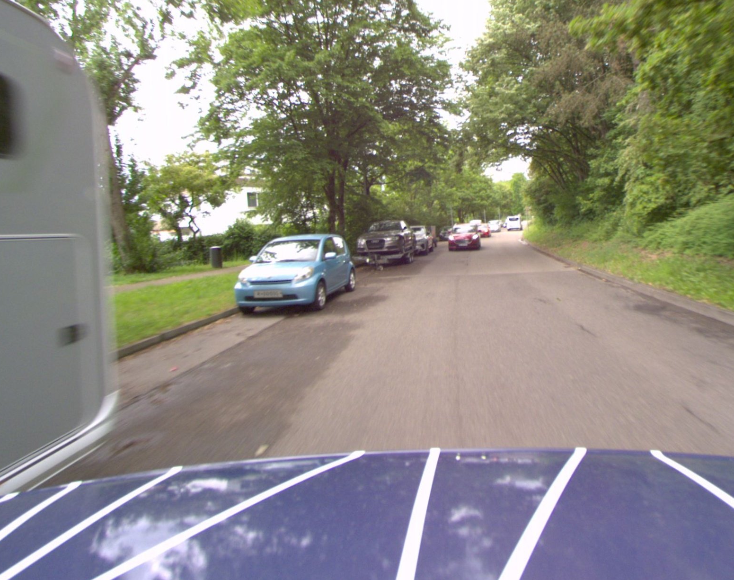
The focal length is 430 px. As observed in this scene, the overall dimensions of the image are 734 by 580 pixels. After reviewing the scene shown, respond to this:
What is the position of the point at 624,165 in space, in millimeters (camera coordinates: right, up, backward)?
(9310, 4402, -13905)

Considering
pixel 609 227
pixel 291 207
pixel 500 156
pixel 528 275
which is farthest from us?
pixel 500 156

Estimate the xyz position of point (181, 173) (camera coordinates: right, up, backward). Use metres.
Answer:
(-10.57, 6.94, -26.50)

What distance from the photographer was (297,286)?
28.4 feet

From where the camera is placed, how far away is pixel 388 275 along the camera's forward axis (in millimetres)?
15324

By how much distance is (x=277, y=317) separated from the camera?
30.4ft

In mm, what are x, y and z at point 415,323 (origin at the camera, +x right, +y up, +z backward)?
(891, -570, -7676)

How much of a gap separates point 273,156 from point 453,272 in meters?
7.15

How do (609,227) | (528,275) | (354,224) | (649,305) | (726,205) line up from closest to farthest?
(649,305) < (726,205) < (528,275) < (609,227) < (354,224)

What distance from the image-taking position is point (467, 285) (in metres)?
12.0

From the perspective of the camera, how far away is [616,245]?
13.8m

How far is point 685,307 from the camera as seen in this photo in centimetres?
678

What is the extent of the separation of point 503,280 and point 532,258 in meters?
6.78

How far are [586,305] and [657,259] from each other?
3834 millimetres

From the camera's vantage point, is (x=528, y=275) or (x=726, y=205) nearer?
(x=726, y=205)

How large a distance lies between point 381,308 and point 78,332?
678cm

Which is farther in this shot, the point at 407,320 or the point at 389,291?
the point at 389,291

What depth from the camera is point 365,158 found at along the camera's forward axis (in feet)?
61.6

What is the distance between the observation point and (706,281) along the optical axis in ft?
23.8

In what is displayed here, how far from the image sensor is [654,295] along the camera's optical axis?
25.8ft

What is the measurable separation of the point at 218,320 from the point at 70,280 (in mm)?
6300

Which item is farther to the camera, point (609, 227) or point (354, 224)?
point (354, 224)

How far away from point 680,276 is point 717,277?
0.82 metres
